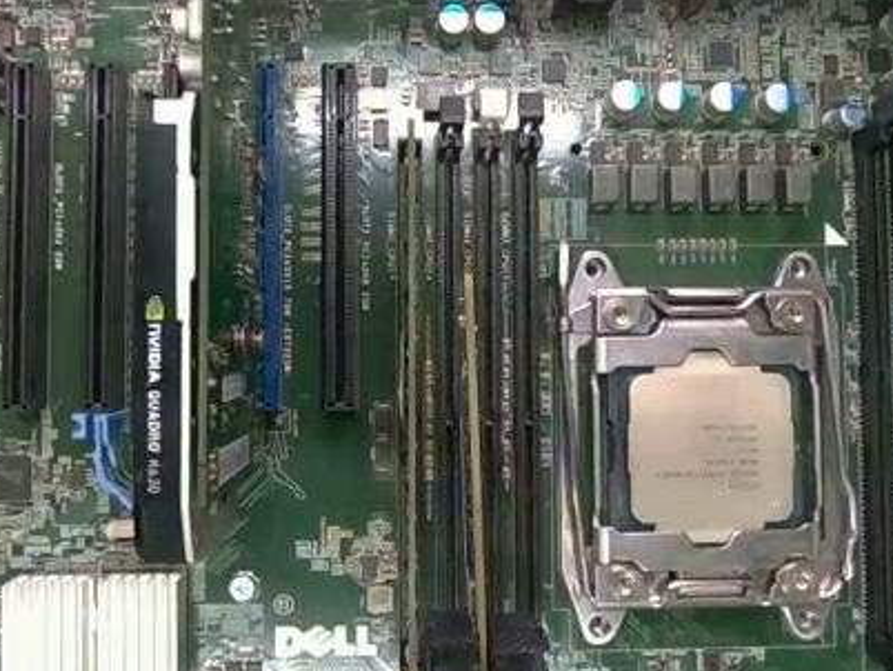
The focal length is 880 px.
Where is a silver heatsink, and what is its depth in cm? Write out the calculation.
Position in the image: (89, 645)
Edges: (1, 665), (183, 665)
Size in pixels = 183 - 1 = 182 px
True size ≈ 4.5 cm
Depth = focal length × true size / size in pixels = 880 × 4.5 / 182 = 21.8 cm
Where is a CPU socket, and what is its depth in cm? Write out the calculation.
Position in the image: (698, 392)
Edges: (702, 289), (709, 607)
Size in pixels = √((709 - 702)² + (607 - 289)²) = 318 px
True size ≈ 8.3 cm
Depth = focal length × true size / size in pixels = 880 × 8.3 / 318 = 23.0 cm
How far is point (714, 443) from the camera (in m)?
0.227
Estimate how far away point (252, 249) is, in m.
0.202
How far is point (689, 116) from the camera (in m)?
0.238
